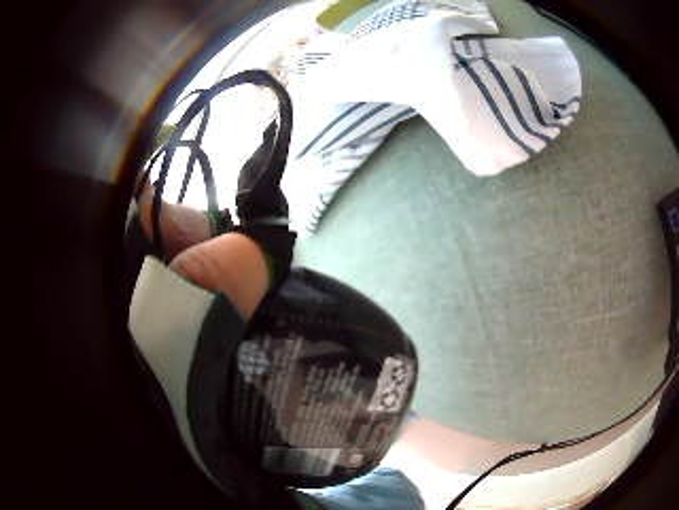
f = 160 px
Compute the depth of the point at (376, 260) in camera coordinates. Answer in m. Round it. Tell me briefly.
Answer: The camera is separated from the point at (376, 260) by 0.16 metres.
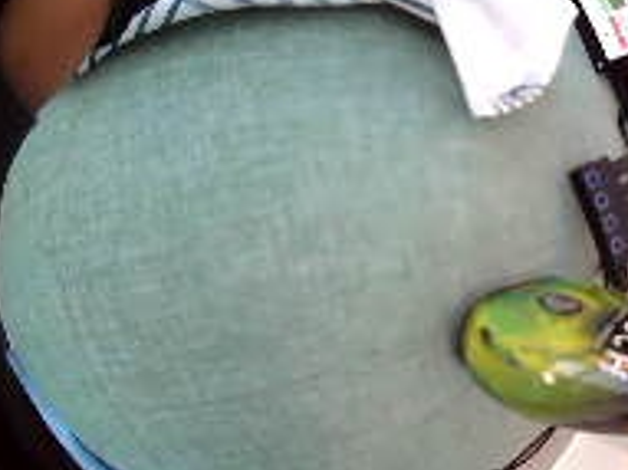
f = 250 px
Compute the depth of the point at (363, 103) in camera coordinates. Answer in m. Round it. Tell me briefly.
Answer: The camera is separated from the point at (363, 103) by 0.11 metres.
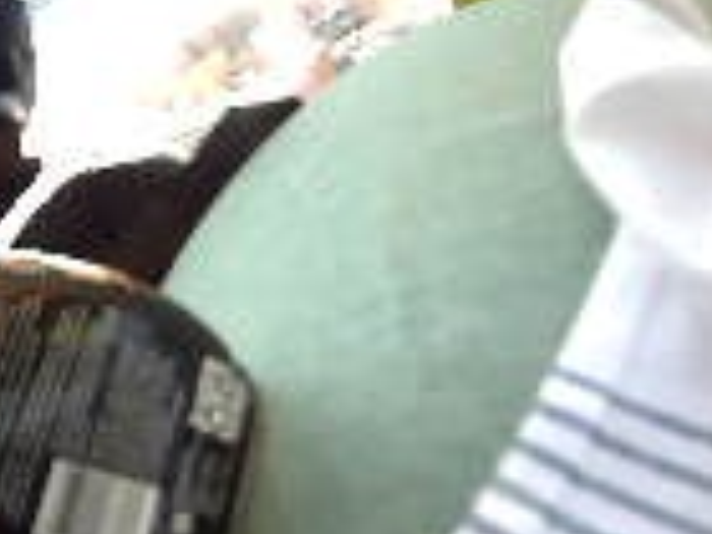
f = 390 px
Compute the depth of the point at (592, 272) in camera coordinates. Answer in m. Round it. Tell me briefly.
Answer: The camera is separated from the point at (592, 272) by 0.09 metres.
